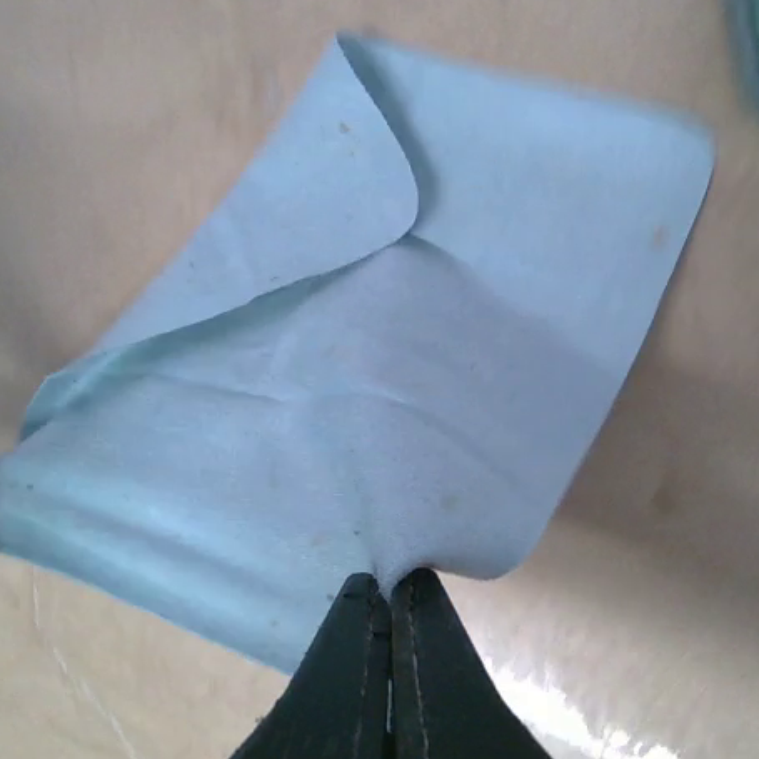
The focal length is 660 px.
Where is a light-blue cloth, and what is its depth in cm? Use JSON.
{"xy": [366, 377], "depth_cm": 13.8}
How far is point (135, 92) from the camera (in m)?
0.167
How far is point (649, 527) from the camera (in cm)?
13.0
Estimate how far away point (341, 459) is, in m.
0.138
